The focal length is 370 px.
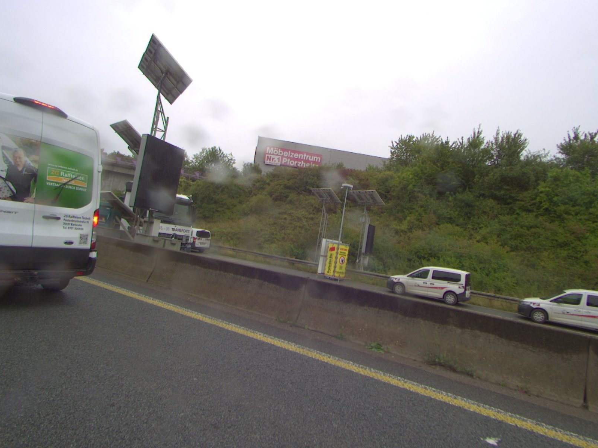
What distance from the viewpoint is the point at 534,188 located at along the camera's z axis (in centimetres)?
3108

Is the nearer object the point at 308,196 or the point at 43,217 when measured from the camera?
the point at 43,217

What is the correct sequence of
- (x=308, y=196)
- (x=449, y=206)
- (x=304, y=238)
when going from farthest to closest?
(x=308, y=196) → (x=449, y=206) → (x=304, y=238)

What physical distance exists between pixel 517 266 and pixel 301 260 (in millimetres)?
14659

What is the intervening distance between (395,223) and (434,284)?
48.2 feet

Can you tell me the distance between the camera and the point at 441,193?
35.8 metres

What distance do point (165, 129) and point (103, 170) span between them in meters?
6.06

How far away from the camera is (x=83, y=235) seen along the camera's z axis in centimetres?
559

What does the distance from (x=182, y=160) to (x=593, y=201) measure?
98.7 ft

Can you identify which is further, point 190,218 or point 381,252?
point 381,252

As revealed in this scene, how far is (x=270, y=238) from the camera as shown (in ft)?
118

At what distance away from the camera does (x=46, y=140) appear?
515cm

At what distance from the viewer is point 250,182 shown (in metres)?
49.6

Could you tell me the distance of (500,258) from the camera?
24711 millimetres

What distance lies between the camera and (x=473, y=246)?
26.2 m

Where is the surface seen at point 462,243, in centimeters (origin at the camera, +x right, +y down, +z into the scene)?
(1191, 139, 2654)

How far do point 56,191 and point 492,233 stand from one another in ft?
96.6

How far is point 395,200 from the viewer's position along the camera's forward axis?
36276 mm

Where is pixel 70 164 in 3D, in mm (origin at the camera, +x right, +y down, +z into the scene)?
(-3300, -822, 5405)

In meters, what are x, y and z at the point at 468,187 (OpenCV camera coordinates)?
(14.70, -3.06, 31.88)

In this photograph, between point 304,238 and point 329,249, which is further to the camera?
point 304,238

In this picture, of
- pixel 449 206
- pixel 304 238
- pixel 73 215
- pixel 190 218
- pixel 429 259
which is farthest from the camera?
pixel 449 206

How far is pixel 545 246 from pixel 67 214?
95.9 feet
